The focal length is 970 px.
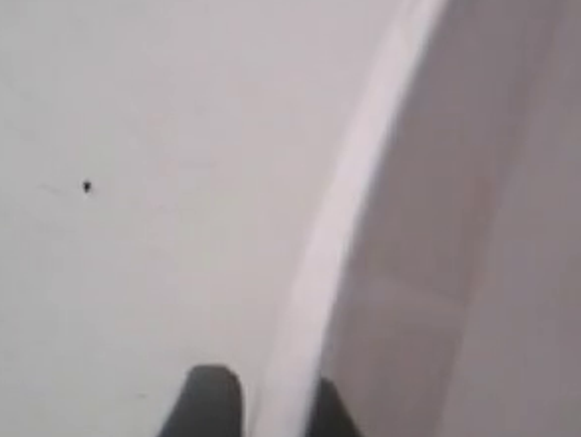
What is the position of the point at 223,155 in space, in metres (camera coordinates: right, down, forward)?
(-0.018, -0.017, 0.264)

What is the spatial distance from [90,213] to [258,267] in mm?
49

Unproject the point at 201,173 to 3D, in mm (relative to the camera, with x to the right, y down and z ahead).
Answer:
(-24, -12, 261)

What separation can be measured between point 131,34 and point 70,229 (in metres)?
0.053

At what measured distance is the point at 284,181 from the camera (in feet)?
0.891

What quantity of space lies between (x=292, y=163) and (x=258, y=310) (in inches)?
1.66

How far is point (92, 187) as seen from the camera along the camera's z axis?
248 mm

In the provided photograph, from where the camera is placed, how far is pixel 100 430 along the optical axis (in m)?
0.243

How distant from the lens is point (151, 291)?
25.3cm

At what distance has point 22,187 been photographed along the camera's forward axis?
0.787ft

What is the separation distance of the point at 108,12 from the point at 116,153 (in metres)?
0.036

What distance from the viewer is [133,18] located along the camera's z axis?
0.255 meters

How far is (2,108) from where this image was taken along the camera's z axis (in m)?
0.239

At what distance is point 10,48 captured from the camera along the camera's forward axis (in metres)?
0.241

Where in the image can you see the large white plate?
(570, 193)
